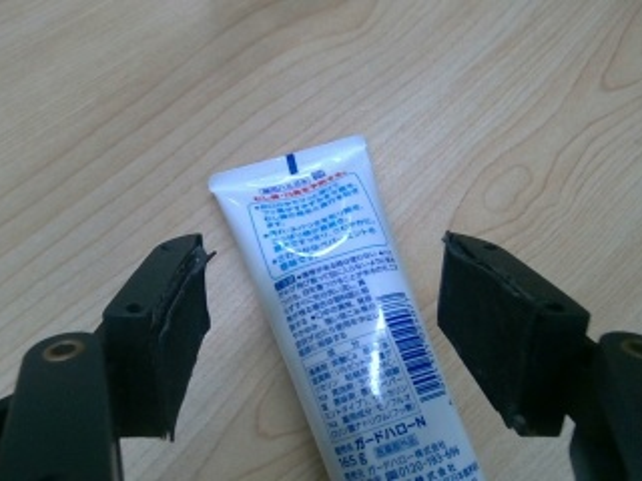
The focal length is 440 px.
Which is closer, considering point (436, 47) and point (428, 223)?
point (428, 223)

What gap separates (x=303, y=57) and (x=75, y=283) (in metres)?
0.131

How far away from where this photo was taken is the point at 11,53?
178 millimetres

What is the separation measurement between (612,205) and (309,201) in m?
0.119

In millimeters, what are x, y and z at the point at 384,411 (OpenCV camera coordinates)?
(17, 46, 118)

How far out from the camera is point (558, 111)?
0.623ft

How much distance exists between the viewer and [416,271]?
6.49 inches

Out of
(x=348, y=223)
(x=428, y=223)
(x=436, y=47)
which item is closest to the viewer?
(x=348, y=223)

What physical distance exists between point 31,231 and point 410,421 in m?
0.150

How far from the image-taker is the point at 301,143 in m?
0.176

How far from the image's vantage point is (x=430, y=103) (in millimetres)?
186

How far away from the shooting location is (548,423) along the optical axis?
77 mm

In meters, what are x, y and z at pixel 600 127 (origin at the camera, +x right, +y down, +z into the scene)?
(0.114, -0.047, 0.189)

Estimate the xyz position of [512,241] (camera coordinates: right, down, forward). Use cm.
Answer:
(7.2, 0.0, 17.1)

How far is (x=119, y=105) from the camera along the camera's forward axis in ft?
0.574

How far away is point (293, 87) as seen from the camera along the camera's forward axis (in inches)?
7.22

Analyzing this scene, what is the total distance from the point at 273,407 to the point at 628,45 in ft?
0.701

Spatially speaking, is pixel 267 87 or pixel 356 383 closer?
pixel 356 383

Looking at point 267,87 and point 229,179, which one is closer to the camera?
point 229,179

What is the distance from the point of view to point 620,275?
17.1 centimetres

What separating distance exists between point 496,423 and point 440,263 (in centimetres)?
5.7

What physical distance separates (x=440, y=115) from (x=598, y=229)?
74 mm

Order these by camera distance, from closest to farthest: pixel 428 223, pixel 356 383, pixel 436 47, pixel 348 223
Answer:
1. pixel 356 383
2. pixel 348 223
3. pixel 428 223
4. pixel 436 47
